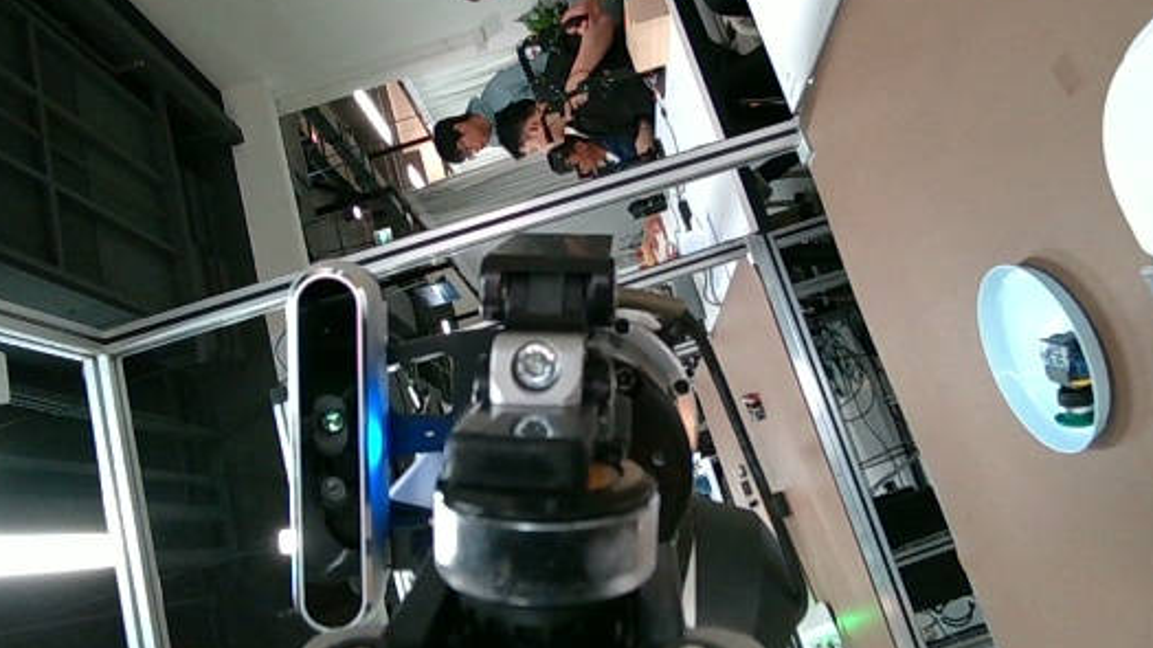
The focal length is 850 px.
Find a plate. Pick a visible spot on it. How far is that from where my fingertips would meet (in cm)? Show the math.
Where the fingertips would meet: pixel (555, 596), depth: about 16.4 cm
Plate: pixel (1024, 304), depth: about 79.3 cm
Forward = object depth - fingertip depth = 79.3 - 16.4 = 62.9 cm
Right of the fingertips: about 39.8 cm
Down from the fingertips: about -4.4 cm
Total distance = sqrt(forward^2 + right^2 + down^2) = sqrt(62.9^2 + 39.8^2 + (-4.4)^2) = 74.6 cm
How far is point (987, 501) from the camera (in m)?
1.063
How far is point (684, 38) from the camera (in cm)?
221.5
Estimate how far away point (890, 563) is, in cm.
188.6
